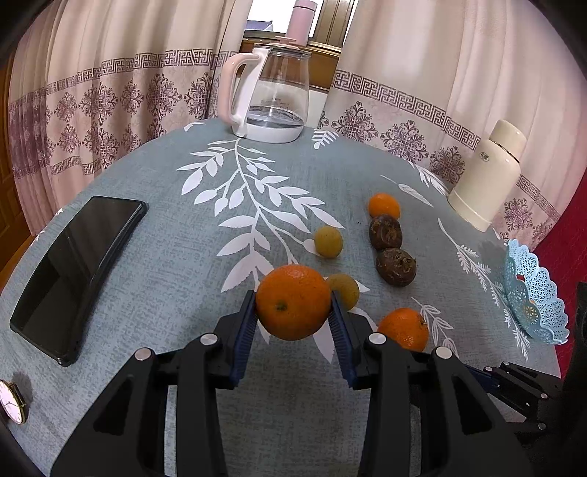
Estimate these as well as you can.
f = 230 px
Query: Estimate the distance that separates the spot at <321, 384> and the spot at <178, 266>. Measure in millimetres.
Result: Approx. 129 millimetres
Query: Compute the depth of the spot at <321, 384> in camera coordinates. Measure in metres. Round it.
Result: Approx. 0.12 metres
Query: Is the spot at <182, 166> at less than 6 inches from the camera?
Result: No
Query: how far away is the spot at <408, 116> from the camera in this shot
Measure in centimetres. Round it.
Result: Approx. 48 centimetres
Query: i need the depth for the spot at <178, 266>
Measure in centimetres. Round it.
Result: Approx. 15 centimetres
